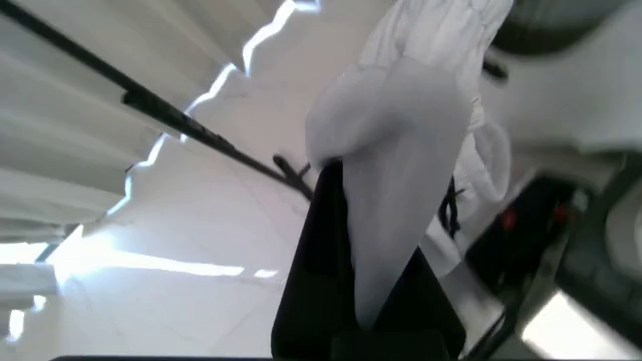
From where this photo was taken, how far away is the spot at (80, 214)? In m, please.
The spot at (80, 214) lies at roughly 1.40 meters from the camera.
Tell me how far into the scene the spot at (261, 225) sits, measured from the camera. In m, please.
The z-distance from the camera to the spot at (261, 225) is 1.21 meters.
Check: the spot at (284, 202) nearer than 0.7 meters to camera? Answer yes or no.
no
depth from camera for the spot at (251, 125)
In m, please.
The estimated depth of the spot at (251, 125) from the camera is 1.34 meters.
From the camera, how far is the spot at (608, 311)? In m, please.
Relative to the camera, the spot at (608, 311) sits at a depth of 0.29 meters.
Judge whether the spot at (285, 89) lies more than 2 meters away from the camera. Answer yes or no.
no
